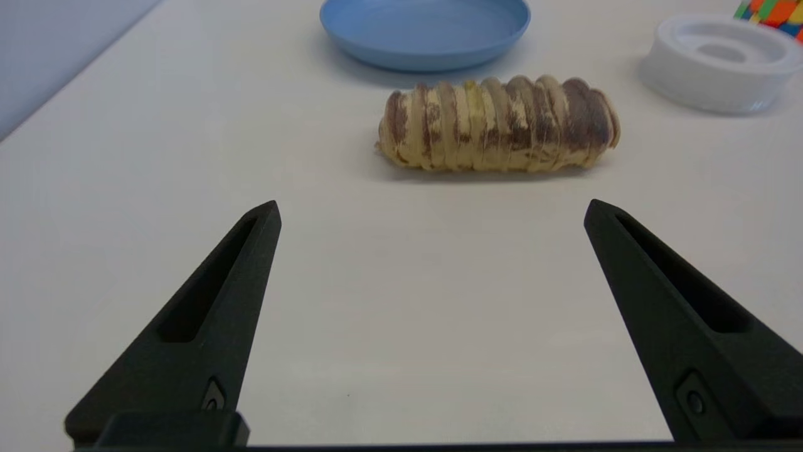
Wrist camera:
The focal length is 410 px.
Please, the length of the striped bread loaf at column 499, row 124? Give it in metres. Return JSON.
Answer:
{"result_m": 0.151}
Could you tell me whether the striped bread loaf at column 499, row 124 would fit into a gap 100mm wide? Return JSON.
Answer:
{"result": true}
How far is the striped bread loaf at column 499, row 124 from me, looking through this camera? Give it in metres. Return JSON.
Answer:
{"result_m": 0.239}
